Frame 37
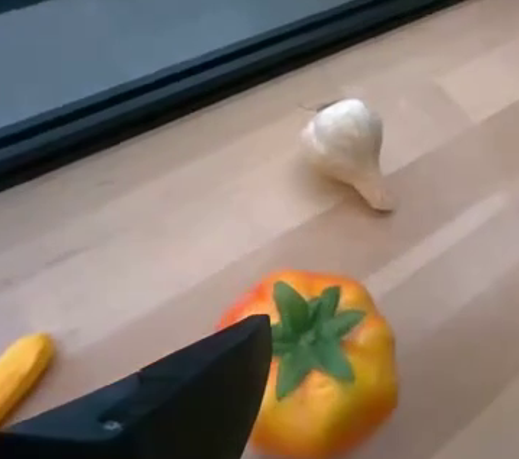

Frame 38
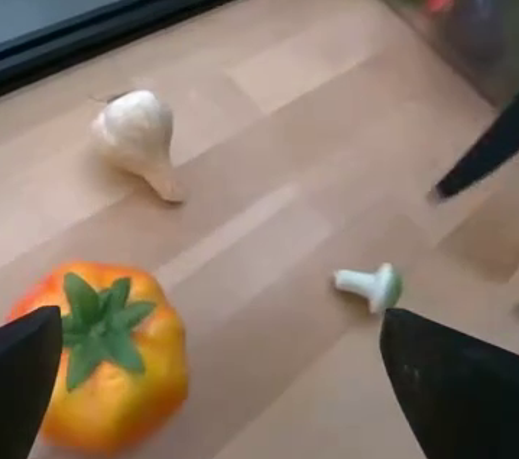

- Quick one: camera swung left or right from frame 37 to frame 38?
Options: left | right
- right
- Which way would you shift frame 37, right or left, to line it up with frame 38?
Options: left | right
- left
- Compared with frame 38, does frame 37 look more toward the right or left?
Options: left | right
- left
